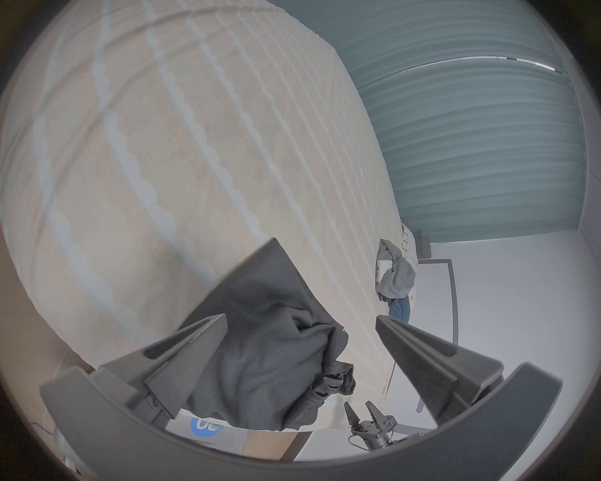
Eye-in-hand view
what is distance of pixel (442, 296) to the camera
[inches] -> 39.9 inches
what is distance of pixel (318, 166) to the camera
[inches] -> 11.8 inches
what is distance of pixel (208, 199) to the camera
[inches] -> 5.7 inches
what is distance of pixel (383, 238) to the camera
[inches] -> 26.6 inches
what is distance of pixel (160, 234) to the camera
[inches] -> 4.3 inches
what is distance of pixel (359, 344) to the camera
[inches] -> 16.3 inches
